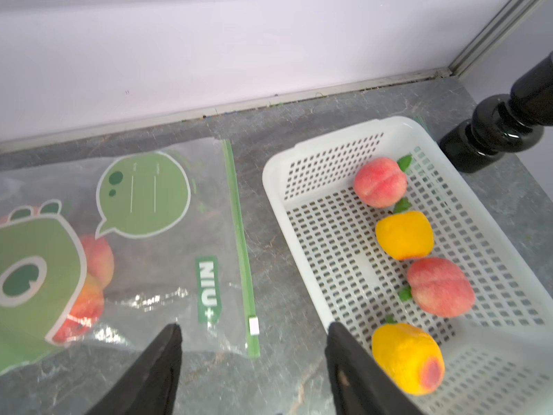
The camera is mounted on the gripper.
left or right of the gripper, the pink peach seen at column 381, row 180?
Right.

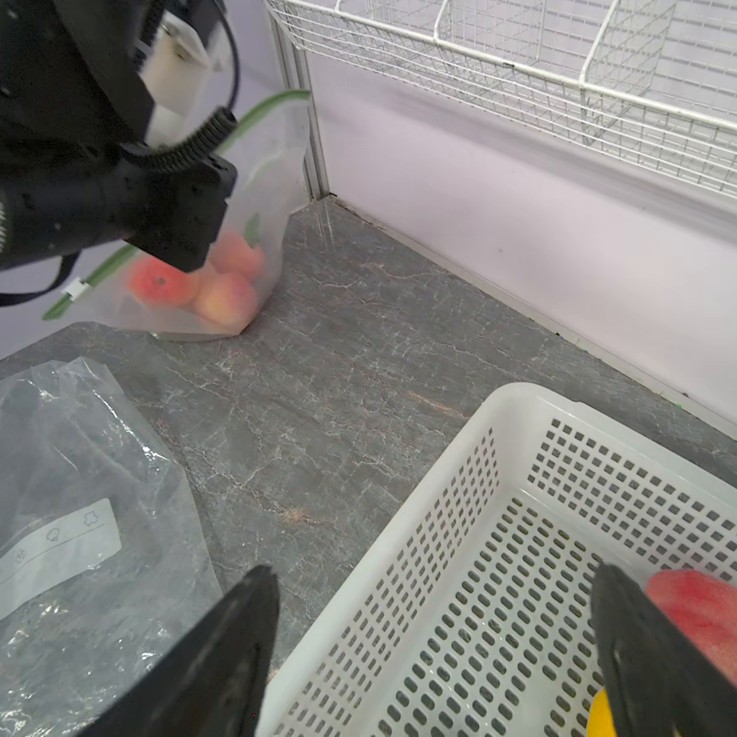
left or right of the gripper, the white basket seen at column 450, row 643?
Right.

